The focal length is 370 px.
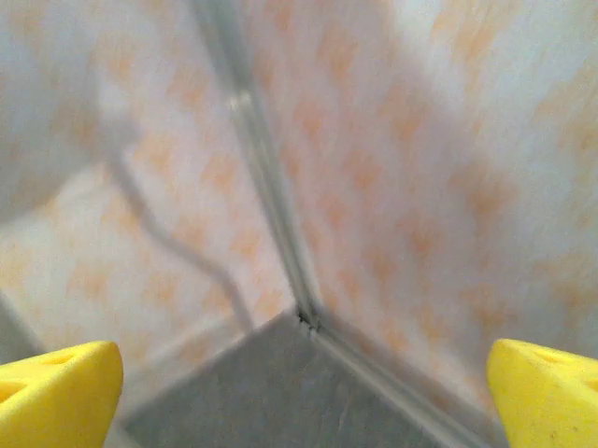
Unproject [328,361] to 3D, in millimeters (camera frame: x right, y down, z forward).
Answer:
(38, 207, 536)

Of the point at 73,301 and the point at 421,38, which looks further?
the point at 73,301

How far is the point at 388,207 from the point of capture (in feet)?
1.299

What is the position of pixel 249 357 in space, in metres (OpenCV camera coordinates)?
(-0.084, 0.219, 0.582)

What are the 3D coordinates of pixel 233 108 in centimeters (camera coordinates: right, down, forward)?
(-10.0, -16.1, 52.2)

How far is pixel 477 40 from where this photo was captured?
243 millimetres

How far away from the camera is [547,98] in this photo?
0.739ft

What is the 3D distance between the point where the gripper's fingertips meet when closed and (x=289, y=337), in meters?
0.532

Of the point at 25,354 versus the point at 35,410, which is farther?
the point at 25,354

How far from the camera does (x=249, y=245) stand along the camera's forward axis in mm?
596

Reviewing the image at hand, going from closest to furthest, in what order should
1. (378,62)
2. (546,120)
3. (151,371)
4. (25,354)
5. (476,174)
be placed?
1. (546,120)
2. (476,174)
3. (378,62)
4. (25,354)
5. (151,371)

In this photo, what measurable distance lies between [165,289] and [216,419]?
194 mm

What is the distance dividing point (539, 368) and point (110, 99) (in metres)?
0.500

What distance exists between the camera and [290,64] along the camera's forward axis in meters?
0.424

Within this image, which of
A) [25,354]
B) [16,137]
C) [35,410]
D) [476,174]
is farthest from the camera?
[25,354]

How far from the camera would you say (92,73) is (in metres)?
0.428

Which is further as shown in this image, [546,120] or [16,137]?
[16,137]

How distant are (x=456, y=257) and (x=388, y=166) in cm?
11.0

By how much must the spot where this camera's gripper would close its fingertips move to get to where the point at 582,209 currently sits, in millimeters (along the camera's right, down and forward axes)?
(183, -43, 144)

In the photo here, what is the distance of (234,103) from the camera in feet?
1.685

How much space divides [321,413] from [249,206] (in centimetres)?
31.3

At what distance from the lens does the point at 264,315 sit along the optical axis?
0.644 metres

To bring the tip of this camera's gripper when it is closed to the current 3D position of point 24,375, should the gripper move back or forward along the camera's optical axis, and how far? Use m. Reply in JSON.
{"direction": "back", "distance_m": 0.021}

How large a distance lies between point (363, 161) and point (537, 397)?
1.105ft

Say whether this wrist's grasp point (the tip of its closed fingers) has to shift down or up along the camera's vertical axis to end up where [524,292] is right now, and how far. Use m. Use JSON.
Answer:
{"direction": "down", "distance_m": 0.025}

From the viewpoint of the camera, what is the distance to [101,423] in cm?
8.5

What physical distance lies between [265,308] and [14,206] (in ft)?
1.276
